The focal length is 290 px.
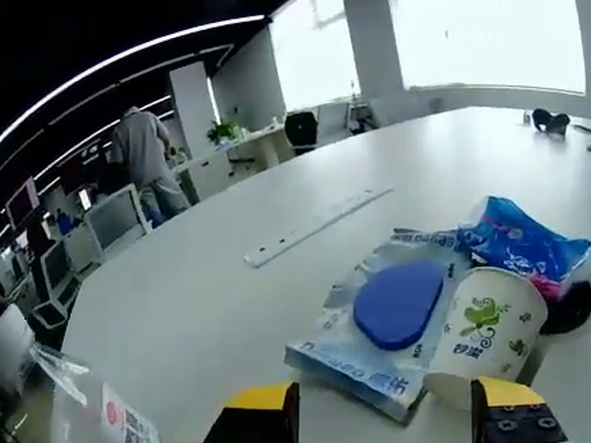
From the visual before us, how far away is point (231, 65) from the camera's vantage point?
521.7cm

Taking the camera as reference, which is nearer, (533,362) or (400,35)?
(533,362)

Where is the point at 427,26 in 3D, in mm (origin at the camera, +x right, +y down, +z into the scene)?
(1026, -1869, 1997)

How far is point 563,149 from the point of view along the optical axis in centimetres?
51.1

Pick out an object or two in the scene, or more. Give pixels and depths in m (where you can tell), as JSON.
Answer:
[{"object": "blue lid", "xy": [399, 302], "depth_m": 0.233}, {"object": "clear bottle", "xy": [100, 434]}, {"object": "long white power strip", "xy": [315, 225], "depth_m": 0.463}, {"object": "paper cup", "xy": [485, 331], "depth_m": 0.124}, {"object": "blue snack packet", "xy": [525, 239], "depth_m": 0.202}, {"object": "white table", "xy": [214, 294], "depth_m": 0.373}]

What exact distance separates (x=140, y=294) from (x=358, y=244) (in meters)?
0.40

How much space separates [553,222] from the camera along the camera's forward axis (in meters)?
0.27

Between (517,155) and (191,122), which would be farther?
(191,122)

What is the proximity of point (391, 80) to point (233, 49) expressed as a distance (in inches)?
149.47

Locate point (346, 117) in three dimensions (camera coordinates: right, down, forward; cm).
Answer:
(42.6, -98.7, 254.4)

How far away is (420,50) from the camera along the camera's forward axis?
85.92 inches

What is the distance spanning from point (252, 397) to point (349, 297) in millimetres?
184

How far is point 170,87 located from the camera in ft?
15.65

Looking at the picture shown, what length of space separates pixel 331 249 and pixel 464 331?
0.25 meters

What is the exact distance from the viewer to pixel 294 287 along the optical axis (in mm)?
327

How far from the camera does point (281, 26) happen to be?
367.0 cm

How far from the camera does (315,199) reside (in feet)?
1.88

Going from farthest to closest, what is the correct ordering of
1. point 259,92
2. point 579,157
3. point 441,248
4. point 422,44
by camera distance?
point 259,92, point 422,44, point 579,157, point 441,248
